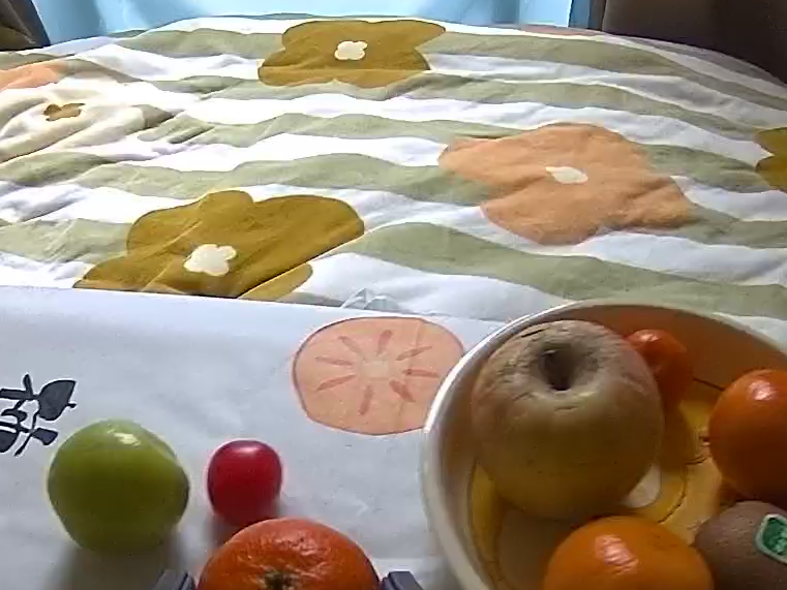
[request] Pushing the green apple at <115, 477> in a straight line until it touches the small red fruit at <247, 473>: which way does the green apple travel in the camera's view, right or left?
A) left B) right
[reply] B
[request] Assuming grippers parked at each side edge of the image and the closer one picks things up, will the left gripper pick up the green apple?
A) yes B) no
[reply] A
